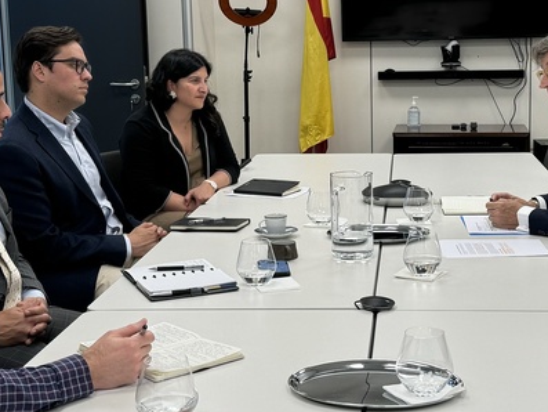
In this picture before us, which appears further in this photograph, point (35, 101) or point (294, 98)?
point (294, 98)

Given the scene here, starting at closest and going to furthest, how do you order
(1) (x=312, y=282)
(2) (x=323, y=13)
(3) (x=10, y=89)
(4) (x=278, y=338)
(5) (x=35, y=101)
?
1. (4) (x=278, y=338)
2. (1) (x=312, y=282)
3. (5) (x=35, y=101)
4. (3) (x=10, y=89)
5. (2) (x=323, y=13)

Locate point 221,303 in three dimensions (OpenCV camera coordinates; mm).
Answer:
(-133, 245, 2503)

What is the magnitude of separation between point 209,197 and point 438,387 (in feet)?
8.34

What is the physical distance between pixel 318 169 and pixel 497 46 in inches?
118

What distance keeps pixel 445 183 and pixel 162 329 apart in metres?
2.23

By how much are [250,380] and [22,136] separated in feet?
5.85

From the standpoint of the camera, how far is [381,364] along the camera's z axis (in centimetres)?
198

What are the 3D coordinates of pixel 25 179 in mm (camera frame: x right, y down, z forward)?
(-845, -91, 3327)

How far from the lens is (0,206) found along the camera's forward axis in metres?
3.01

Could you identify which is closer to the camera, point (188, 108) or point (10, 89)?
point (188, 108)

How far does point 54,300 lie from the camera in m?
3.40

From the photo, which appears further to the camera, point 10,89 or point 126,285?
point 10,89

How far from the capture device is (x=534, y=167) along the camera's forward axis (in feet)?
15.3

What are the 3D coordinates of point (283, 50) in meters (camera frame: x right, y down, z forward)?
(0.07, -1.16, 7.39)

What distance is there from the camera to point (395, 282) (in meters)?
2.67

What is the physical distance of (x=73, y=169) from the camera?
3.52m

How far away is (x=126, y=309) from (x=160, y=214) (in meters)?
1.90

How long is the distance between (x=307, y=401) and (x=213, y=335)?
45cm

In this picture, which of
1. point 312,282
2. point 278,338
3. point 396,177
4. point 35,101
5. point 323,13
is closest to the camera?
point 278,338

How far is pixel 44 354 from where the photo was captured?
85.4 inches

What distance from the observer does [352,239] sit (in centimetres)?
289

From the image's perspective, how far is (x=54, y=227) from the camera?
3.40 meters
